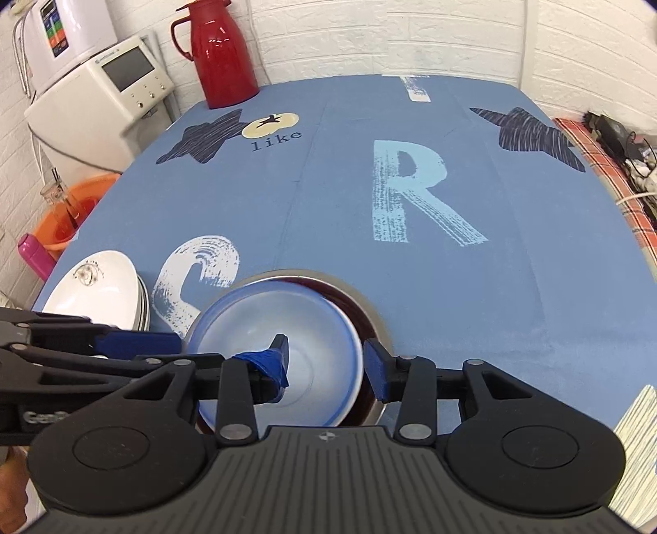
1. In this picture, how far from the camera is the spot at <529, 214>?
295mm
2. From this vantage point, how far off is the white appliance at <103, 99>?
506mm
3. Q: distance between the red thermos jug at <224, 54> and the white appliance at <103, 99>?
319mm
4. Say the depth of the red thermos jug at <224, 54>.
557mm
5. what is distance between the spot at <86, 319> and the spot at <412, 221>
299mm
